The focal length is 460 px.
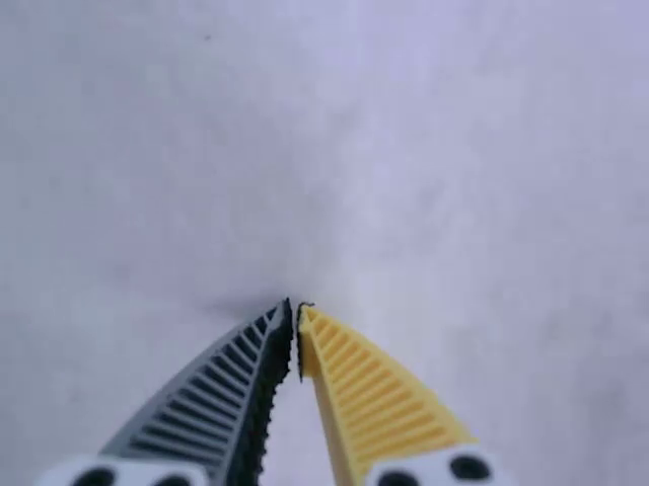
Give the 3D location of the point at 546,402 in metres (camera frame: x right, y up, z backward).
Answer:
(0.065, -0.047, -0.136)

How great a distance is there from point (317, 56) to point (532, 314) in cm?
9.2

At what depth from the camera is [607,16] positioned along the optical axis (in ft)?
0.38

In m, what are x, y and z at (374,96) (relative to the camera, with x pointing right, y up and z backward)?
(0.013, 0.038, -0.119)

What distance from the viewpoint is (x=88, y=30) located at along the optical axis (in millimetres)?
116

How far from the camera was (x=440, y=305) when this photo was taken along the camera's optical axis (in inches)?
5.12

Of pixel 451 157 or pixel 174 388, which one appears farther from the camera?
pixel 451 157

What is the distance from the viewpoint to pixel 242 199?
124mm

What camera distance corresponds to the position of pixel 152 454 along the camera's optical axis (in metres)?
0.08

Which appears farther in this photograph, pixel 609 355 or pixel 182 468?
pixel 609 355

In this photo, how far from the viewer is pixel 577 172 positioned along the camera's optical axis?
12.4 centimetres

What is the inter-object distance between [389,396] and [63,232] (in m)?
0.10

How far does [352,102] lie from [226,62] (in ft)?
0.11

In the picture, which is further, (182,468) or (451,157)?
(451,157)

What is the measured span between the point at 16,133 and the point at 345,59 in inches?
3.46

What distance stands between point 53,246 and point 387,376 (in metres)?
0.10

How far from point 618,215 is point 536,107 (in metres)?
0.04

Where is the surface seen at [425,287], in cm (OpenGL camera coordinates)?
(2.8, -1.2, -12.9)

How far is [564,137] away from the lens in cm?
12.2

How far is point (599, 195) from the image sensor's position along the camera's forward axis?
125 mm

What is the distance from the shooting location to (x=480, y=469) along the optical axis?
2.99 inches
